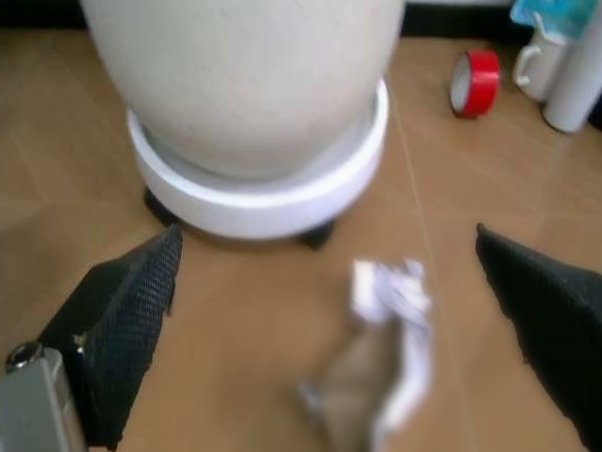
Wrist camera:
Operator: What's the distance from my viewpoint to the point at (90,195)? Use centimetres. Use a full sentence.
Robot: The distance from the camera to the point at (90,195) comes out to 54.7 centimeters.
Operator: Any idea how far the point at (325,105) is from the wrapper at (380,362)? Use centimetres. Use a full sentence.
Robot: distance from the point at (325,105) to the wrapper at (380,362) is roughly 22.9 centimeters
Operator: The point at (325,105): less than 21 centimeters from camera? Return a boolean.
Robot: False
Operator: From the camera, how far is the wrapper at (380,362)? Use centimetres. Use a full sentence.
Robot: Measured from the camera, the wrapper at (380,362) is 40.3 centimeters away.
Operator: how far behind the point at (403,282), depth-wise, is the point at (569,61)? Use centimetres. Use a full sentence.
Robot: Measured from the camera, the point at (569,61) sits behind the point at (403,282) by 18.6 centimeters.
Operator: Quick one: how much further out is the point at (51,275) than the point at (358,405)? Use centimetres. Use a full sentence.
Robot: Along the viewing axis, the point at (51,275) lies beyond the point at (358,405) by 9.8 centimeters.
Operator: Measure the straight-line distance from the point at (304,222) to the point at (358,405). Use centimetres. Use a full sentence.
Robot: Going straight from the point at (304,222) to the point at (358,405) covers 17.2 centimeters.
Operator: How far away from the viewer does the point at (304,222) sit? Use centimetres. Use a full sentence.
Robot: The point at (304,222) is at a depth of 43.5 centimeters.
